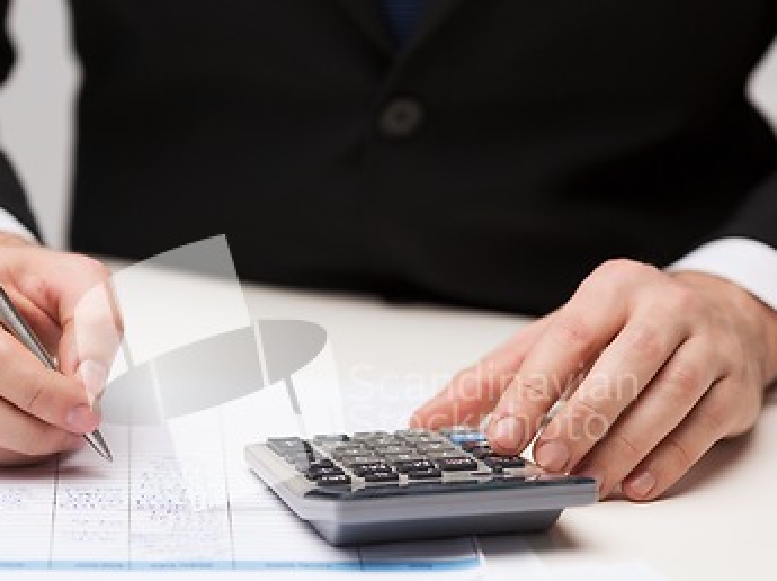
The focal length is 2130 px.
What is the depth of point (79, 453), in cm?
84.4
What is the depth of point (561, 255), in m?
1.191
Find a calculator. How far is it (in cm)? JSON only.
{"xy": [413, 487], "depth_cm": 75.8}
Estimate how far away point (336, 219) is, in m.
1.172
